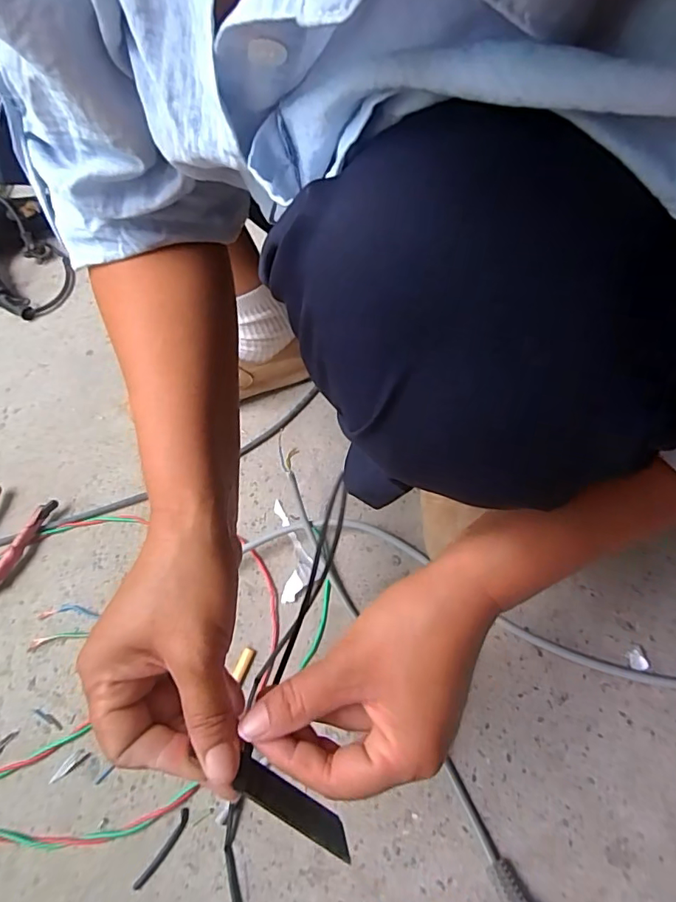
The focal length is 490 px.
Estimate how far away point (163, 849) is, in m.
0.358
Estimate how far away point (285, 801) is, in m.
0.235
